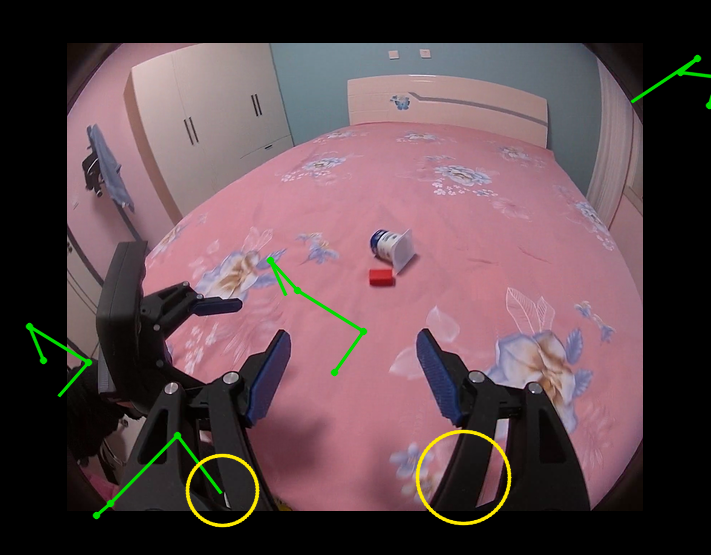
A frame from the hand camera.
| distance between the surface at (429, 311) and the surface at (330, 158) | 92.5cm. |
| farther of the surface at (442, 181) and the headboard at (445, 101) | The headboard at (445, 101). |
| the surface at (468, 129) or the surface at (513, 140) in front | The surface at (513, 140). |
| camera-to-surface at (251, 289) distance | 40.0cm. |
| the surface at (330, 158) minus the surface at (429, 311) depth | 63.7cm. |
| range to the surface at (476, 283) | 33.5cm. |
